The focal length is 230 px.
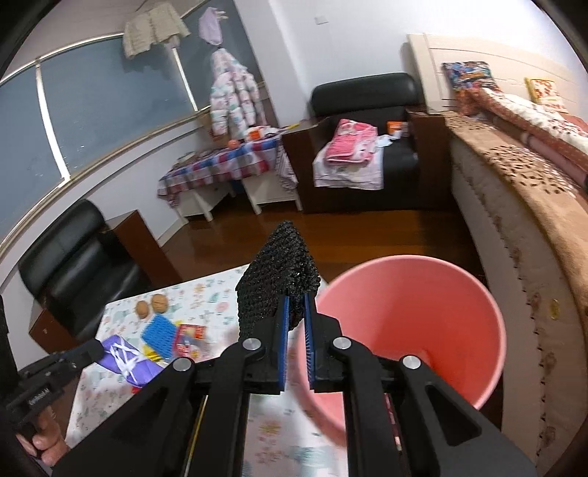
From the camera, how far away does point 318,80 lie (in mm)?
1486

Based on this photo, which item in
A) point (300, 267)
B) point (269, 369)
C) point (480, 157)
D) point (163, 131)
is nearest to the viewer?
point (269, 369)

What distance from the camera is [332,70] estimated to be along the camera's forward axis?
1396 millimetres

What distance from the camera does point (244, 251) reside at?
140.7 centimetres

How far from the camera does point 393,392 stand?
0.062m

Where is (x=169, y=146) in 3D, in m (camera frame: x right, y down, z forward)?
(-1.238, -0.941, 1.839)

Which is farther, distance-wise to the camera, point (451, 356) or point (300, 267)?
point (451, 356)

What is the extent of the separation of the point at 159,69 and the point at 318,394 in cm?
274.6

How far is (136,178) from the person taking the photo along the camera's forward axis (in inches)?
61.68

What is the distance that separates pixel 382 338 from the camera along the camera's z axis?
34.8 centimetres

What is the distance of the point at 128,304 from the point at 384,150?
49.77 inches

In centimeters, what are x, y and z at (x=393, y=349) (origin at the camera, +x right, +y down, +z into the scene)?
(18.3, 20.2, 36.0)

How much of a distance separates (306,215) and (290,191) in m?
0.196

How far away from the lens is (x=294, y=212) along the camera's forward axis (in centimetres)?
157.5

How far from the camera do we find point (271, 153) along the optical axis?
1.319 metres

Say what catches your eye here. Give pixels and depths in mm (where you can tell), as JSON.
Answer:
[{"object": "pink bin", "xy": [415, 330], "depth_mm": 317}, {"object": "black foam net", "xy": [277, 286]}]

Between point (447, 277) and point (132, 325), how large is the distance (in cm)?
56.8

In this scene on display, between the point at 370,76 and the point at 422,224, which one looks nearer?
the point at 422,224
